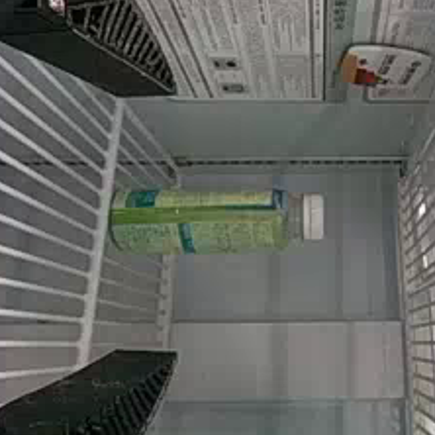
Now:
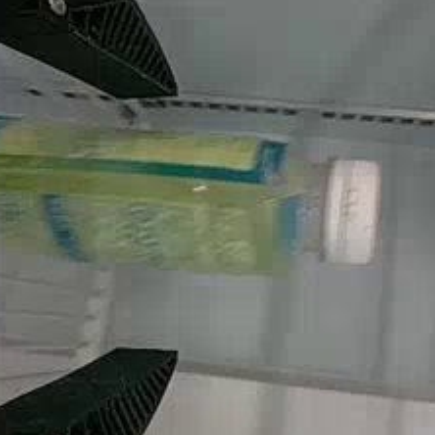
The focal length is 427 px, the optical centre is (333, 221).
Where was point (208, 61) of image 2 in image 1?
[223, 141]
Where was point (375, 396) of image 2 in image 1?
[337, 322]
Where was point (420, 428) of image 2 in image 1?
[364, 336]
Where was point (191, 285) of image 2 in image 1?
[218, 273]
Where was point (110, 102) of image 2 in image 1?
[161, 165]
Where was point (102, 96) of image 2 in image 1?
[157, 162]
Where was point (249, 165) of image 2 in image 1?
[269, 202]
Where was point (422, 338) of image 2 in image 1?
[362, 288]
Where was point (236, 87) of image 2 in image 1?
[237, 151]
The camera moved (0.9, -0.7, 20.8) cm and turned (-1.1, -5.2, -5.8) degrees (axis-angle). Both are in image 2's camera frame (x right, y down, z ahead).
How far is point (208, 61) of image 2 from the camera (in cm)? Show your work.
In image 1: (223, 141)
Lens distortion: small
Corrected for the turn = (223, 141) rotated by (1.1, 5.2, 5.8) degrees = (272, 125)
Parallax in x = 272 - 208 = 64 px
Pixels from centre = 272 - 333 = -61 px
Depth = (focal length * move right - pixels from centre * move ahead) / parallax = (427 * 0.9 - (-61) * 20.8) / 64 = (384.3 - (-1268.8)) / 64 = 1653.1 / 64 = 25.8 cm
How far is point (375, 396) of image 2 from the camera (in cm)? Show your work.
In image 1: (337, 322)
Lens distortion: small
Corrected for the turn = (337, 322) rotated by (1.1, 5.2, 5.8) degrees = (366, 316)
Parallax in y = 316 - 396 = -80 px
Pixels from centre = 316 - 221 = 95 px
Depth = (focal length * move down - pixels from centre * move ahead) / parallax = (427 * (-0.7) - 95 * 20.8) / (-80) = (-298.9 - 1976) / (-80) = -2274.9 / (-80) = 28.4 cm
